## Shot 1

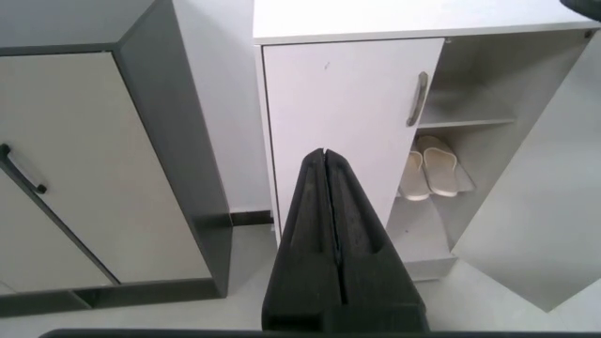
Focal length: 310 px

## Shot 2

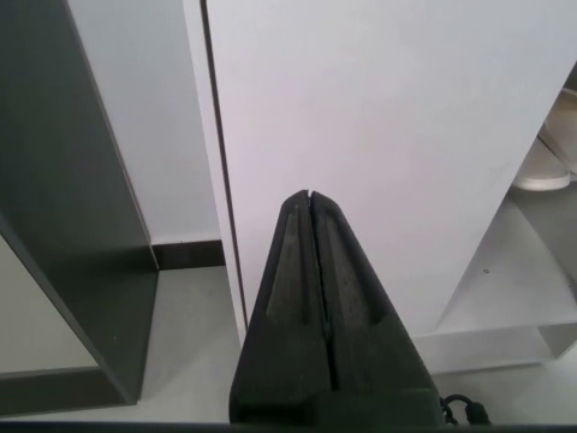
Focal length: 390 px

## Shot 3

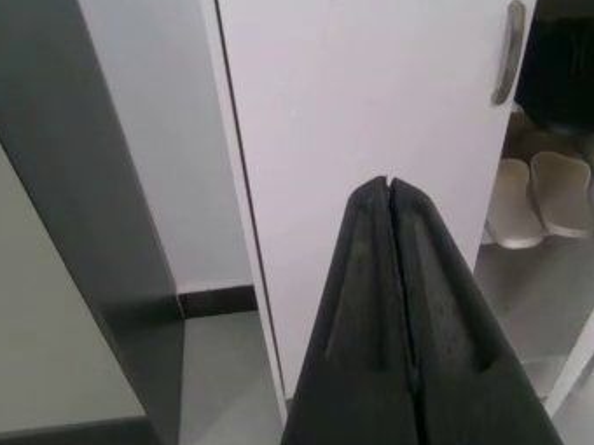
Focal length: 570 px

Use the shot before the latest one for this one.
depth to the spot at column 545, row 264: 648 millimeters
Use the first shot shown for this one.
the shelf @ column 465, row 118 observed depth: 640 millimeters
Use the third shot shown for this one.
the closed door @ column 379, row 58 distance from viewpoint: 458 millimeters
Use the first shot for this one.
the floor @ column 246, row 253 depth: 1099 millimeters
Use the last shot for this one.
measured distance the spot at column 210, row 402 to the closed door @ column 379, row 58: 777 millimeters
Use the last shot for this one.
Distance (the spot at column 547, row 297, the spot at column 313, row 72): 689 millimeters
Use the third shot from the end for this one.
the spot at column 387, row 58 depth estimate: 421 millimeters
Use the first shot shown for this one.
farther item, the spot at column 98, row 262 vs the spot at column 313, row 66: The spot at column 98, row 262
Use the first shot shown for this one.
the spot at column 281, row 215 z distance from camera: 652 millimeters
